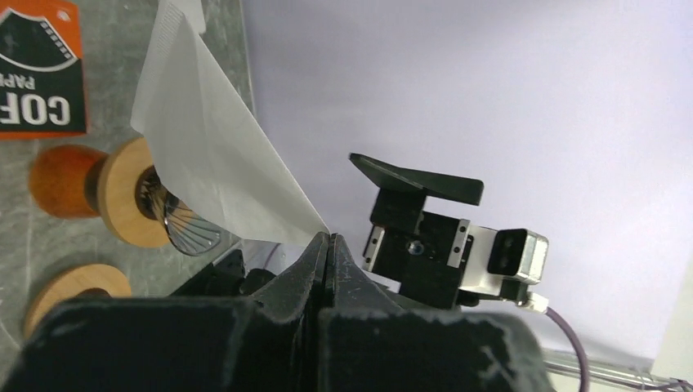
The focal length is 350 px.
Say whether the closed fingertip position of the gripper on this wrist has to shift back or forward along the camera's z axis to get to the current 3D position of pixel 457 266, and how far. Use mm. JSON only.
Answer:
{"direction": "forward", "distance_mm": 172}

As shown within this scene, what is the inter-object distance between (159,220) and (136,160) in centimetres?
6.3

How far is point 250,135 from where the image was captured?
0.498 feet

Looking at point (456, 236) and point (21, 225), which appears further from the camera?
point (21, 225)

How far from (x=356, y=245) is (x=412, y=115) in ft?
1.130

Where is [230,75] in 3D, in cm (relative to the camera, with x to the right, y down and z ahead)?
(-22.7, -24.1, 68.9)

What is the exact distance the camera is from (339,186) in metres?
0.834

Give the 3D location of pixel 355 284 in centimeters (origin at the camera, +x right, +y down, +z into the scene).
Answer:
(0.2, 2.2, 9.0)

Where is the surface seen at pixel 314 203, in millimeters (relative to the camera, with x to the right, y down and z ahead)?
(-77, 14, 871)

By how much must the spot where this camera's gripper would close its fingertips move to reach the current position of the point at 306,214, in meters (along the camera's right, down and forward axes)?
(-0.011, -0.010, 0.007)

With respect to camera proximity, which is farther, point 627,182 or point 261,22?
point 261,22

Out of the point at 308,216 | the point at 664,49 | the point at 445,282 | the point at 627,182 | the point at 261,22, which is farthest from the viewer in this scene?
the point at 261,22

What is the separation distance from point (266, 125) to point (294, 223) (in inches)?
27.76

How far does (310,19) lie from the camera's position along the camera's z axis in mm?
715

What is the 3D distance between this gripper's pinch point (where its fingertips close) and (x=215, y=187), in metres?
0.068

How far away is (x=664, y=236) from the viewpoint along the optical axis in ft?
2.185

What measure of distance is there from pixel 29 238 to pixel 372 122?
58.7 cm

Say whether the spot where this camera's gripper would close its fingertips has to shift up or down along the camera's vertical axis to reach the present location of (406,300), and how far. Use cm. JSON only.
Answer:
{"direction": "down", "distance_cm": 7.5}

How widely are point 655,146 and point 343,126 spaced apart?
1.907ft

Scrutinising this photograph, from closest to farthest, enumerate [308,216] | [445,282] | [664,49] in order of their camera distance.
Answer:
1. [308,216]
2. [445,282]
3. [664,49]

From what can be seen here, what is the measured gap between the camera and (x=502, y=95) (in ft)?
2.171

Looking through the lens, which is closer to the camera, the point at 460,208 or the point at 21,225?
the point at 21,225

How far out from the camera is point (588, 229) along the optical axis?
2.304 feet

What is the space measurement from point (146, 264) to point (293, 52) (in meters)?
0.502

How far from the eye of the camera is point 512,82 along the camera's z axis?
0.649m

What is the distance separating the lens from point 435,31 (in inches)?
25.82

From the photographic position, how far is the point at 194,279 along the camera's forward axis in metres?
0.642
